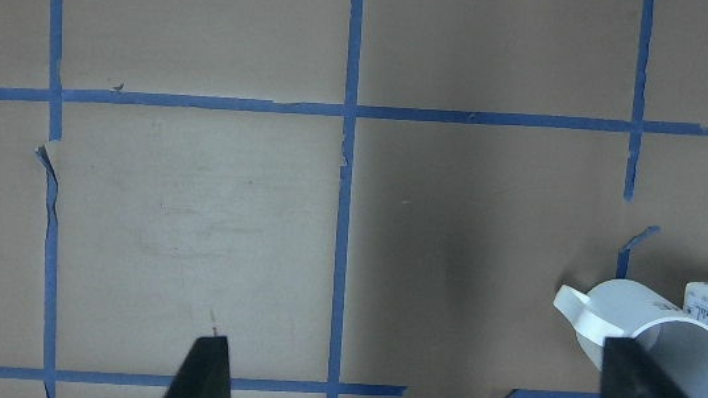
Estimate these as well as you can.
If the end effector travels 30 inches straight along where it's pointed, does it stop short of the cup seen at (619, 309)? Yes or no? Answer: no
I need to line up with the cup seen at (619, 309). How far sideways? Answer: With respect to the gripper tips, the lateral displacement of the cup seen at (619, 309) is 7.1 inches right.
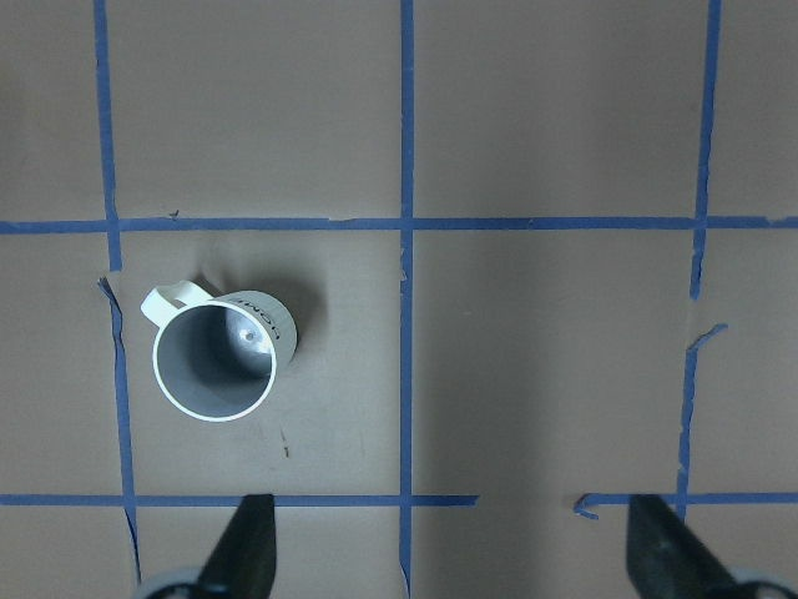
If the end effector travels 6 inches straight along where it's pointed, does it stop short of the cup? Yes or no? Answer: yes
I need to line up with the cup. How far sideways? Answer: With respect to the gripper tips, the lateral displacement of the cup is 6.5 inches left.
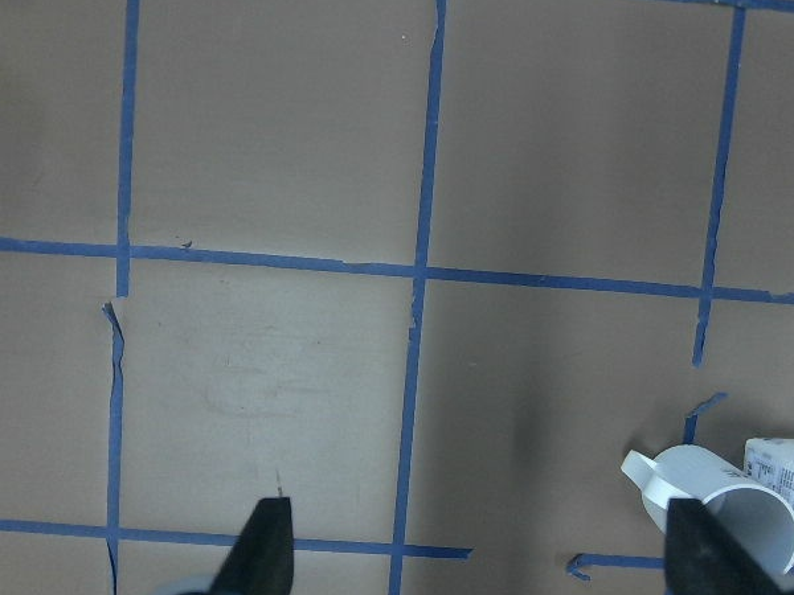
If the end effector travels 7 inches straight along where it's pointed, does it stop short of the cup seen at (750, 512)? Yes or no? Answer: yes
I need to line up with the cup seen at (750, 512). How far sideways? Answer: With respect to the gripper tips, the lateral displacement of the cup seen at (750, 512) is 9.4 inches right.
